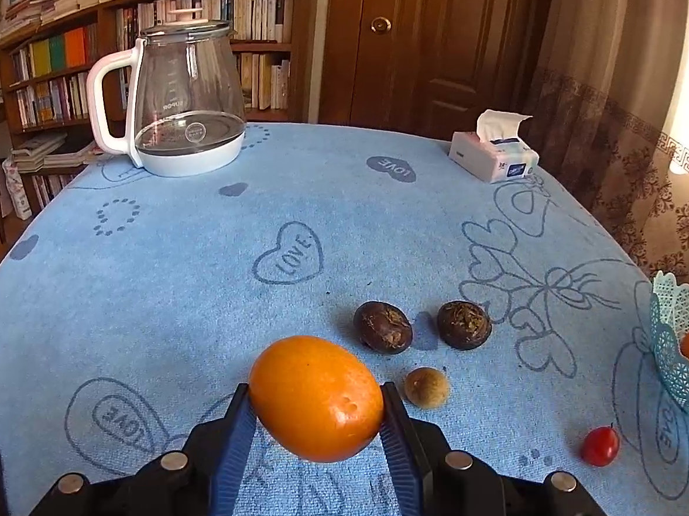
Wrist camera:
Q: Check this for me: is the orange at (314, 395) narrower than 2.3 cm?
A: no
Q: Looking at this image, is the tissue box at (493, 152) placed to the right or the left of the orange at (314, 395)?
A: right
Q: which way does the cloth at (139, 298) need to move to get to the brown wrinkled fruit at (383, 327)? left or right?
A: right
Q: i need to know: does the cloth at (139, 298) go farther from the camera or closer to the camera when it's moved to the orange at (314, 395)?
A: closer
Q: In the image, is the cloth at (139, 298) down or up with respect to the orange at (314, 395)?
A: up
Q: Do you think the brown wrinkled fruit at (383, 327) is narrow enough for the gripper fingers if they open to 3 cm?
A: no
